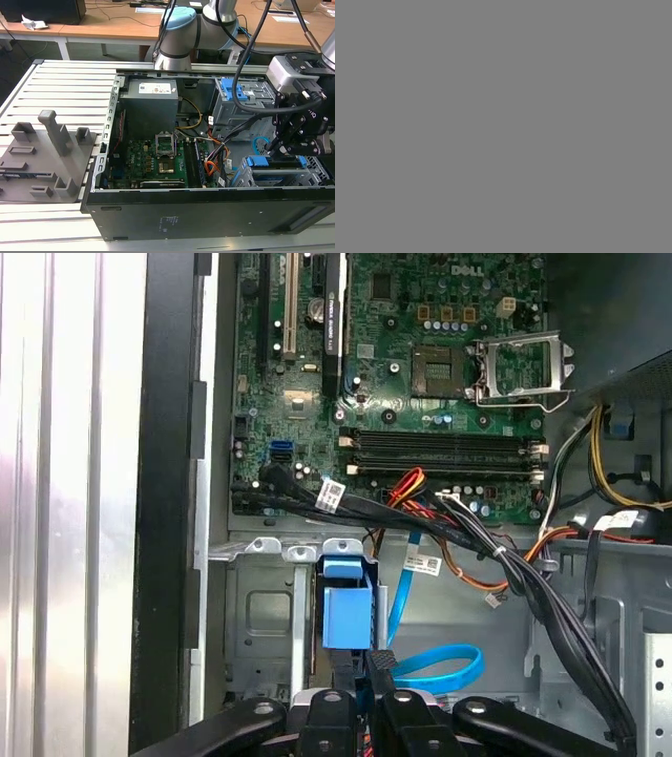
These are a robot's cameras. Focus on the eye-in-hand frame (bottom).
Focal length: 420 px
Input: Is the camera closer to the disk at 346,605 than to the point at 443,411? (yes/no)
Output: yes
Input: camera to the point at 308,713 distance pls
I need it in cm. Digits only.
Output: 10.8
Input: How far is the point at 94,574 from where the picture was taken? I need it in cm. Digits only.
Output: 33.0
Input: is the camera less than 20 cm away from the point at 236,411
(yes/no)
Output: no
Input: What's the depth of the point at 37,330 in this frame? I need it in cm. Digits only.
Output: 33.2
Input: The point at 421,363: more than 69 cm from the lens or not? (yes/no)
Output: no
